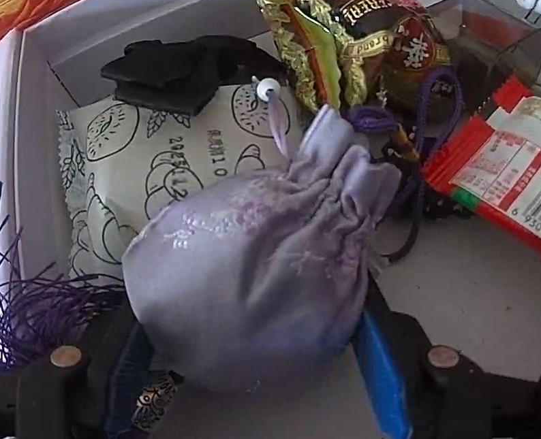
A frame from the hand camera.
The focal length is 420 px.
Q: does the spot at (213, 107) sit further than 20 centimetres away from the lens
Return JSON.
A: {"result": false}
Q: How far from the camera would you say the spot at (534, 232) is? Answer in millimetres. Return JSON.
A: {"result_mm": 103}
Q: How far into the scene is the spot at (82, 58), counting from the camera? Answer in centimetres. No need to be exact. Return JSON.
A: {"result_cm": 16}
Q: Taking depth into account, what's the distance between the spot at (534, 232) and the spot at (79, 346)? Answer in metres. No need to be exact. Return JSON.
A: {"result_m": 0.12}
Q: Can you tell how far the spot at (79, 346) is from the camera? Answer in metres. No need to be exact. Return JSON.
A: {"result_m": 0.08}
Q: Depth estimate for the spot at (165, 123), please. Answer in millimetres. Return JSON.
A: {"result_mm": 123}
